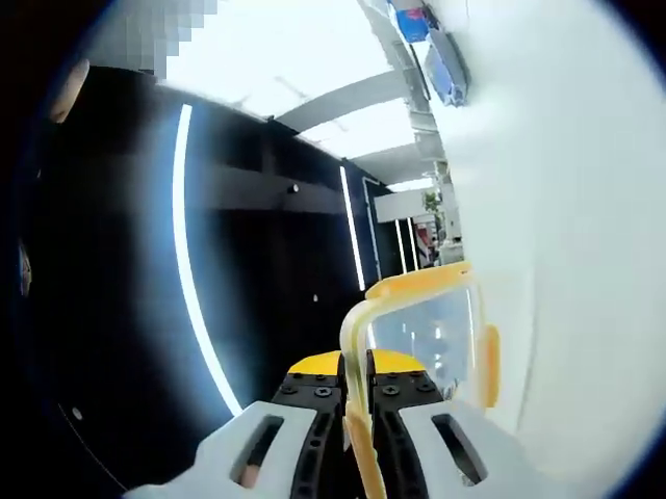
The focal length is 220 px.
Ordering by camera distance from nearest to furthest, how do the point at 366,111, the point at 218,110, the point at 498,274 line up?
the point at 498,274 → the point at 218,110 → the point at 366,111

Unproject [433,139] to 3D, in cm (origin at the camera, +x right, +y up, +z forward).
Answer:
(100.0, 145.1, 241.6)

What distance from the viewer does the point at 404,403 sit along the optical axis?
0.063m

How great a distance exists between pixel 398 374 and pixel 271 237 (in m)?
2.702

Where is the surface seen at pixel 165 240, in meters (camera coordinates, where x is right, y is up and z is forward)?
(-1.458, 0.099, 1.232)

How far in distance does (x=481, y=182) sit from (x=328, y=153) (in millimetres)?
4034

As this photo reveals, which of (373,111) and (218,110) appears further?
(373,111)

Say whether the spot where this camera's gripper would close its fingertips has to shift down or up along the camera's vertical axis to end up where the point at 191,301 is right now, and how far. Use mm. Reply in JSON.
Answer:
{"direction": "down", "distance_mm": 335}

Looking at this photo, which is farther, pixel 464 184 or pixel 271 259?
pixel 271 259

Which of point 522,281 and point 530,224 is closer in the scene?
point 530,224

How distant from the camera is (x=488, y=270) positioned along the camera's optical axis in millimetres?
412

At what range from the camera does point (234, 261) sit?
6.784 feet

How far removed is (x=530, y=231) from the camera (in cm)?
17.0

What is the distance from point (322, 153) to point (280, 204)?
1.553 meters

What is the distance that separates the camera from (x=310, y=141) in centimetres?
332.8

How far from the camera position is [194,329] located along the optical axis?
1361 millimetres

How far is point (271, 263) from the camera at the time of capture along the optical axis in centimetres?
251.8

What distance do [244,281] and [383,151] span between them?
12.008ft

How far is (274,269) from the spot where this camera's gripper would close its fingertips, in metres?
2.625

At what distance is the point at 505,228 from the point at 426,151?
2743 mm

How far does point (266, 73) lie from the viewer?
1.497 meters

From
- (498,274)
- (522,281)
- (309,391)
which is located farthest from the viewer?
(498,274)

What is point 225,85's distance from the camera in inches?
57.07

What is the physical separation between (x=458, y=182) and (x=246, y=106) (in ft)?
8.374

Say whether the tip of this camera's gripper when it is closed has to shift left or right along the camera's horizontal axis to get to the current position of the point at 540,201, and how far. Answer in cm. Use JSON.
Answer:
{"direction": "right", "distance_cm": 14.7}

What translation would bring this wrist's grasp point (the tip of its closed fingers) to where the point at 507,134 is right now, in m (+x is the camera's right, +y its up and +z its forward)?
(0.148, 0.180, 0.037)

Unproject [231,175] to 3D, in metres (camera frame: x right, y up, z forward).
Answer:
(-1.378, 0.876, 2.071)
